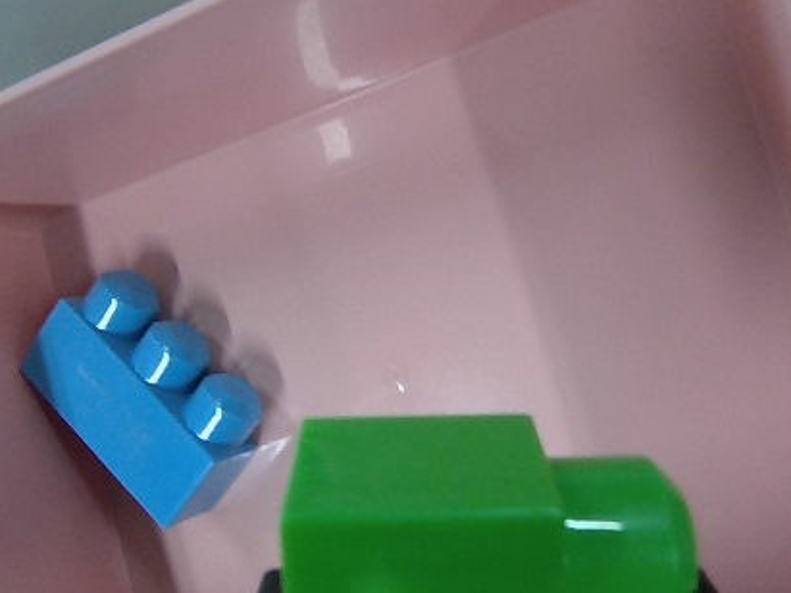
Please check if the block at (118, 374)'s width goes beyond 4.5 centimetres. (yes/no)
Yes
